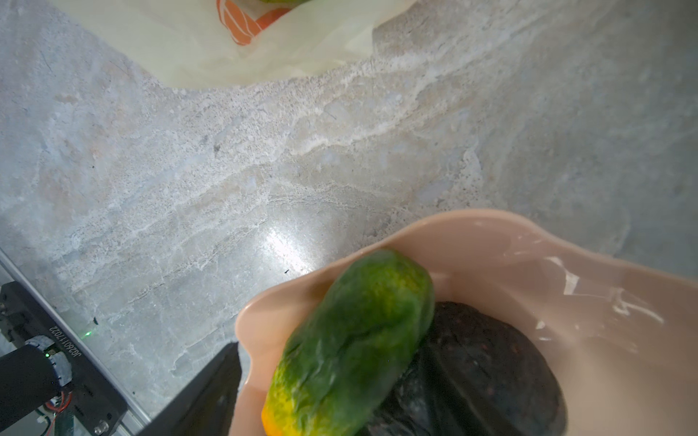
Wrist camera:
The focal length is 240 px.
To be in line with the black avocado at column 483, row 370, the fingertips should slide 6.0 cm right.
